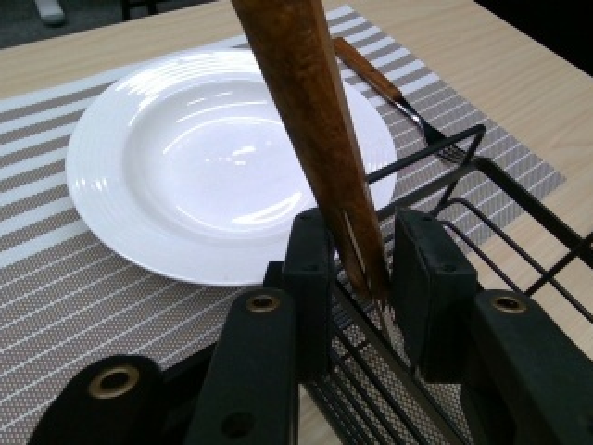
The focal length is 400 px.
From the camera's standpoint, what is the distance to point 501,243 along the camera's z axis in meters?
0.28

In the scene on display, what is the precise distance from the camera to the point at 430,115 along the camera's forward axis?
1.155 feet

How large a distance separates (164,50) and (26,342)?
0.893 feet

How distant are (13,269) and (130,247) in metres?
0.08

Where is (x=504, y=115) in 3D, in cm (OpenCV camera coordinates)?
(19.6, -10.1, 36.2)

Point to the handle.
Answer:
(308,112)

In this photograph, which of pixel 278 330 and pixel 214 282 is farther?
pixel 214 282

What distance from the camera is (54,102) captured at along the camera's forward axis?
32.9 centimetres

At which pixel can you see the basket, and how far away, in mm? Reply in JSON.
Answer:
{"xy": [530, 204], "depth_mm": 136}

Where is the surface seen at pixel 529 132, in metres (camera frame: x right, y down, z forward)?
(0.213, -0.083, 0.351)

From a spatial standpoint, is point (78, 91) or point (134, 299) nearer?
point (134, 299)

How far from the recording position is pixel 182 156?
294mm

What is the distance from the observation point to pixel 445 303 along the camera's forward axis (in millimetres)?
74

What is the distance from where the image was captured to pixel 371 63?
1.217ft

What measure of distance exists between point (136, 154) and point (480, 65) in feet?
1.14

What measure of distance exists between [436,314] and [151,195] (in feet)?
0.74

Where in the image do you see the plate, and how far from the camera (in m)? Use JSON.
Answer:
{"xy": [188, 158], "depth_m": 0.293}

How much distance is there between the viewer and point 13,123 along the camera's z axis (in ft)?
1.03

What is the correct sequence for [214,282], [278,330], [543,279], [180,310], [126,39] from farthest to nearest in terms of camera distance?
[126,39] > [180,310] > [214,282] > [543,279] > [278,330]

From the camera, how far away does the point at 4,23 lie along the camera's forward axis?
142.1 cm
